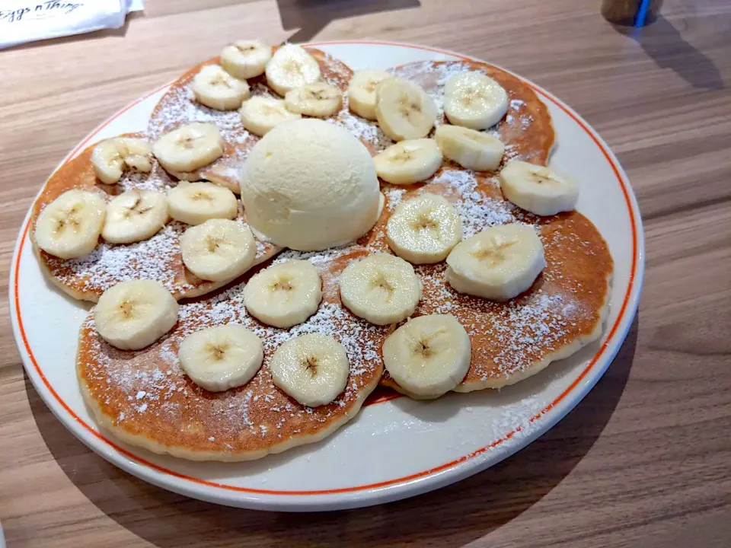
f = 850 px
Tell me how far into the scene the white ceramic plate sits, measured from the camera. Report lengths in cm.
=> Its depth is about 33.2 centimetres.
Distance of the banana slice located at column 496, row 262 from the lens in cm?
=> It's 36.2 centimetres away.
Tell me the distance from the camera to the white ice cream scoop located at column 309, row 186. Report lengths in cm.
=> Somewhere near 38.5 centimetres.
